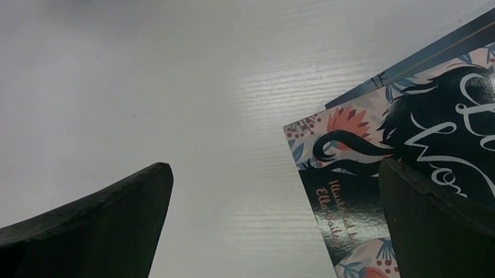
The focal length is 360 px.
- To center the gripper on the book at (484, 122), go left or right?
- Going by the photo, right.
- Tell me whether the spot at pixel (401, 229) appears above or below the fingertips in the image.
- In the image, the spot at pixel (401, 229) is below the fingertips.
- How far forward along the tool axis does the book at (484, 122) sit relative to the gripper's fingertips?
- It's 39 mm.
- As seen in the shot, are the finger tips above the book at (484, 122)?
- No.
